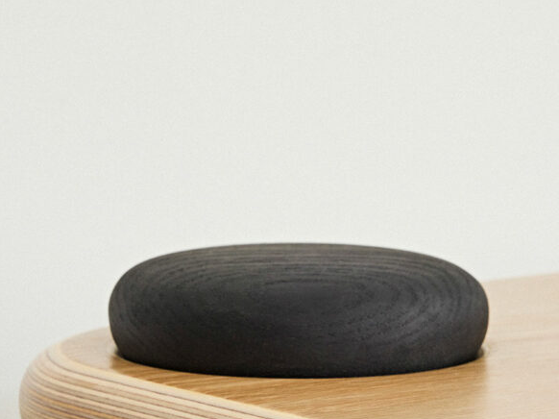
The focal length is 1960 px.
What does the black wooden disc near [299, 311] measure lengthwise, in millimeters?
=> 130 mm
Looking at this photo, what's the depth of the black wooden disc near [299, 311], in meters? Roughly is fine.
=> 0.67 m
